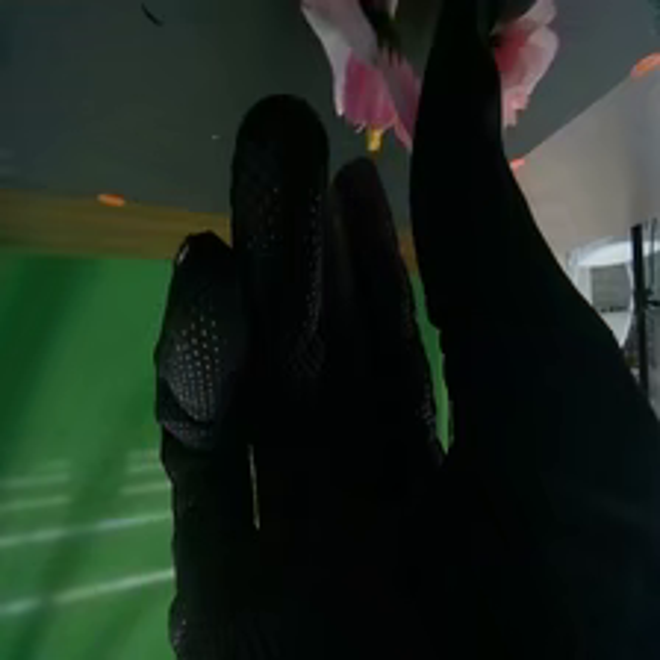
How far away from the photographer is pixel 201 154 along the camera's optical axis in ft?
0.745

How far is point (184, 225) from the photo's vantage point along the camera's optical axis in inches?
12.49

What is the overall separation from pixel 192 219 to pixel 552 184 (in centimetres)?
32.1

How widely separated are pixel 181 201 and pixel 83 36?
0.130 metres

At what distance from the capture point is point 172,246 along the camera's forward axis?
0.359 metres

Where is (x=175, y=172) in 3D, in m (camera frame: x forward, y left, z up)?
(0.242, 0.115, 0.064)

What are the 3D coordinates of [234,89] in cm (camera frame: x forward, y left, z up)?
(18.1, 5.4, 7.3)

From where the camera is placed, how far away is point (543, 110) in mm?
202

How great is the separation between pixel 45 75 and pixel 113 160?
0.202 feet

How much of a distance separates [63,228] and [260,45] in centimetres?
26.6

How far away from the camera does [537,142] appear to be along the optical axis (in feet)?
0.758

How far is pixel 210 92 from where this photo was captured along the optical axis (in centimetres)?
18.1

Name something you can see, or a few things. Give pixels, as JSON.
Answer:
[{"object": "pink flower", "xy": [360, 92]}]

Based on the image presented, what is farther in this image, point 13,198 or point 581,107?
point 13,198

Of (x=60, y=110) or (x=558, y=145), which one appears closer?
(x=60, y=110)

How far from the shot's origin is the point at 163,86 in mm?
176

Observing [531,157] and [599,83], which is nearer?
[599,83]

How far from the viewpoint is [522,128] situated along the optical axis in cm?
21.7
